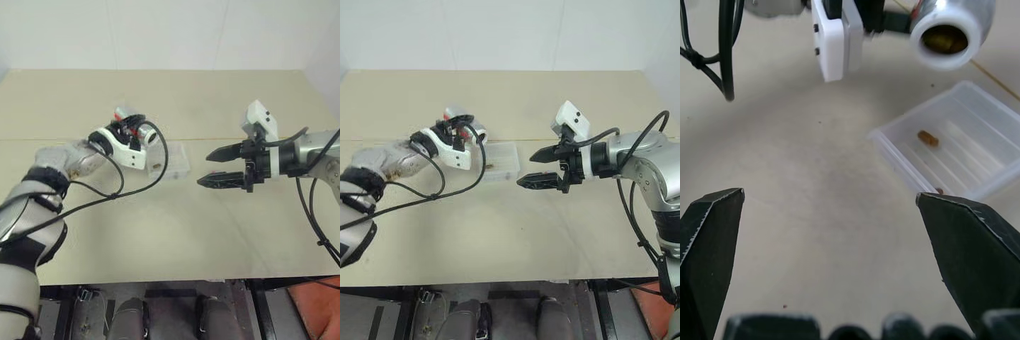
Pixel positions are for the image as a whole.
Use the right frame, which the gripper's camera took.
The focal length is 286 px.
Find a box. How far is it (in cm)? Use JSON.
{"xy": [984, 141], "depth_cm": 26.8}
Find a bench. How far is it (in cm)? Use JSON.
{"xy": [798, 207], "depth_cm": 26.9}
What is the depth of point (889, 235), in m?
0.242
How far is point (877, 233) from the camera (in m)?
0.245
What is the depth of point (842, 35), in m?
0.176
